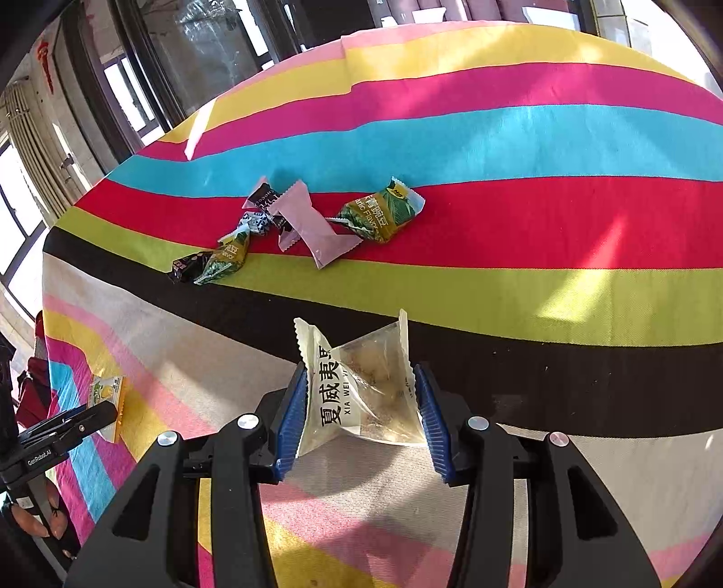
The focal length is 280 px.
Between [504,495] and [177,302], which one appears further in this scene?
[177,302]

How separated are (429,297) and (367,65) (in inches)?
8.48

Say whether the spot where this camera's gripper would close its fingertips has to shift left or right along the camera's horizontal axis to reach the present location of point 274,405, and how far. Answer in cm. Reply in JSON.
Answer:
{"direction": "left", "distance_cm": 3.1}

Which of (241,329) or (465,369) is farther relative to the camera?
(241,329)

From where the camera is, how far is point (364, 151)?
217mm

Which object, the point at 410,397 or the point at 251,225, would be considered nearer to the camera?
the point at 410,397

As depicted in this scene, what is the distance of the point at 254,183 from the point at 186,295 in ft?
0.463

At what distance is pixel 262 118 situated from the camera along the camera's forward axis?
0.254 m

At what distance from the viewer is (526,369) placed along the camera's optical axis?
0.378ft

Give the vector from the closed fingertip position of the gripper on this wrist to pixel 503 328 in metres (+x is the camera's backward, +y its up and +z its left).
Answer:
(-0.003, 0.022, -0.072)

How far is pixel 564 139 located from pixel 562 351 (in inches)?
5.69

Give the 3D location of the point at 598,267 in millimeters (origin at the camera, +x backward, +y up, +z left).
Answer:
(-113, 19, -131)

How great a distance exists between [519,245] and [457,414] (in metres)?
0.116

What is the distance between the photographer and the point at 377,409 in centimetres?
10.9

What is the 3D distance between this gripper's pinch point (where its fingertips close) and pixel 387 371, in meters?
0.018

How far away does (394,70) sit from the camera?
0.180m

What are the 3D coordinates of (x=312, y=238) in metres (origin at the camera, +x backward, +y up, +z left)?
(-0.202, 0.046, 0.038)

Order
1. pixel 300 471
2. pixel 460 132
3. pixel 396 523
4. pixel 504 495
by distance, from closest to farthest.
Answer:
pixel 504 495 < pixel 396 523 < pixel 300 471 < pixel 460 132

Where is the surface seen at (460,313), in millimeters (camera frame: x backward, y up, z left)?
(-147, -7, -54)

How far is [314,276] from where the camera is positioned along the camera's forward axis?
8.04 inches

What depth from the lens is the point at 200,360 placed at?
0.180 meters

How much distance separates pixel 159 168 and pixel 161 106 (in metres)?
0.573

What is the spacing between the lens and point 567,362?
0.108m

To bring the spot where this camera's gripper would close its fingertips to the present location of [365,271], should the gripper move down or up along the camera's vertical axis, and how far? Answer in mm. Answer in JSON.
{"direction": "up", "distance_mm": 57}

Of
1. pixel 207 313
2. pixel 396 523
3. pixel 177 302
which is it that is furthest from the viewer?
pixel 177 302

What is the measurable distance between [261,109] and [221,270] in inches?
7.64

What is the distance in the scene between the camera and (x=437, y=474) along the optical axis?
98mm
